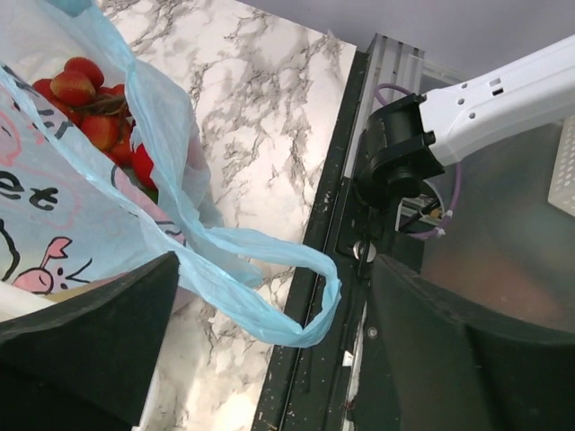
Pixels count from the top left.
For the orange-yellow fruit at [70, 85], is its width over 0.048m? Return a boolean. false
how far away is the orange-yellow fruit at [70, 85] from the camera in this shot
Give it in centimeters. Somewhere near 35.4cm.
